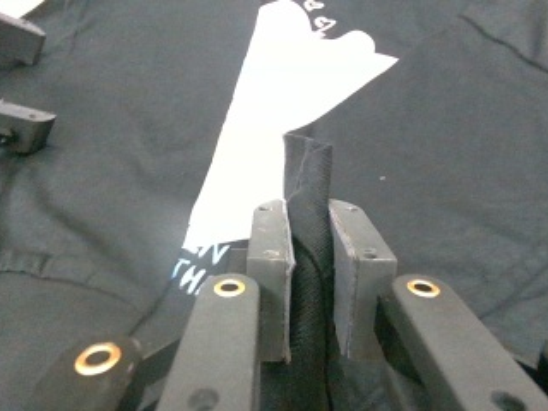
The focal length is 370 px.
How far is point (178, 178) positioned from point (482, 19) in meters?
0.235

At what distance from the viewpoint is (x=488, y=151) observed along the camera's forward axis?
191 mm

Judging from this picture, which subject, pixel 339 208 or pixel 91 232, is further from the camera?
pixel 91 232

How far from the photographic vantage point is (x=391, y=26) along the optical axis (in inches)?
9.92

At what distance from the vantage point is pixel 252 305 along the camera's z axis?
6.7cm

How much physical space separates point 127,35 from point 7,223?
0.485 ft

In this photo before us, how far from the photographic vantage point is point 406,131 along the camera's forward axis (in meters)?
0.199

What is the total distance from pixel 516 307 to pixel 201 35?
0.764ft

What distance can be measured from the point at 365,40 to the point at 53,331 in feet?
0.777

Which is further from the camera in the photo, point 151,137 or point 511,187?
point 151,137

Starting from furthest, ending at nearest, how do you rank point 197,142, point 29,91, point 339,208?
point 29,91, point 197,142, point 339,208

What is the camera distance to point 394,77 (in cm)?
22.1

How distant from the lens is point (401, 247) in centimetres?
16.4

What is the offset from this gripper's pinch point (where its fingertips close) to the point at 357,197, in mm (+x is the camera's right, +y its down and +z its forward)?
(31, -10, 65)

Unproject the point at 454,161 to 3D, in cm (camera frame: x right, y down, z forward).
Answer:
(9.1, -2.2, 18.8)

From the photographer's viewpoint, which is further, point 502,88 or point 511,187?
point 502,88

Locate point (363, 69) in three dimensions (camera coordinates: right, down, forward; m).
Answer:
(0.055, -0.083, 0.227)

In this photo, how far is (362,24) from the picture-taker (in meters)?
0.254

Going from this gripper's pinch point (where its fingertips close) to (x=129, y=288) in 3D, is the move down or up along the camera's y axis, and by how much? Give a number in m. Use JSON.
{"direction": "down", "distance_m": 0.029}

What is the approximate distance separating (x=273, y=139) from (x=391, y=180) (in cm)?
6.4

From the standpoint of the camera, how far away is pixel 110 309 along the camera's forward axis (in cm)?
15.2

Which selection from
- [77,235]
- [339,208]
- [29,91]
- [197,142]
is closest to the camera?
[339,208]

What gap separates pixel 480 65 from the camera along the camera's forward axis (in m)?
0.224

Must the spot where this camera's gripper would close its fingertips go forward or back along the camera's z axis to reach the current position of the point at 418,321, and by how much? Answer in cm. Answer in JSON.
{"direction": "back", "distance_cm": 5.0}

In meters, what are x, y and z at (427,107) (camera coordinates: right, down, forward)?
(0.086, -0.055, 0.208)

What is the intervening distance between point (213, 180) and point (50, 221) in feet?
0.256

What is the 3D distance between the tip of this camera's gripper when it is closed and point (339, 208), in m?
0.014
